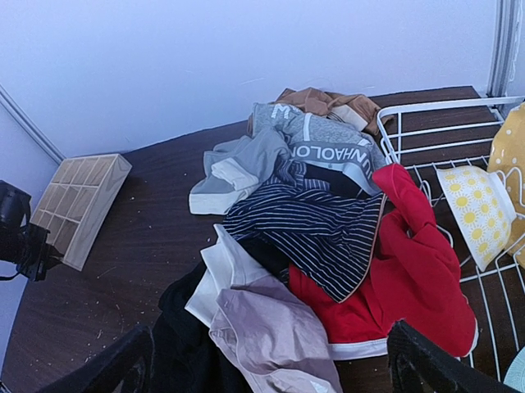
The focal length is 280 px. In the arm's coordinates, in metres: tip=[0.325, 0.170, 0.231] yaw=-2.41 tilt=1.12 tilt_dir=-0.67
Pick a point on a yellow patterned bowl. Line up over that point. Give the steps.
Yellow patterned bowl: at (480, 202)
Going straight down, the gripper lands at: (334, 367)
Gap right in the picture ≈ 0.160 m
Gap up in the picture ≈ 0.101 m
Picture right, in the arm's axes = (cos(yaw), sin(yaw)) = (cos(-2.41), sin(-2.41)) = (-0.744, -0.668)
Picture up, in the arm's axes = (-sin(yaw), cos(yaw)) = (0.668, -0.744)
Move = gap right · picture right + gap up · picture up = 0.160 · (-0.744, -0.668) + 0.101 · (0.668, -0.744) = (-0.052, -0.182) m
Target = tip + move = (0.325, 0.170) + (-0.052, -0.182) = (0.273, -0.012) m
Distance to move = √((-0.052)² + (-0.182)²) = 0.189 m
Lined up to begin with (within 0.02 m)? 0.189 ≥ 0.02, so no
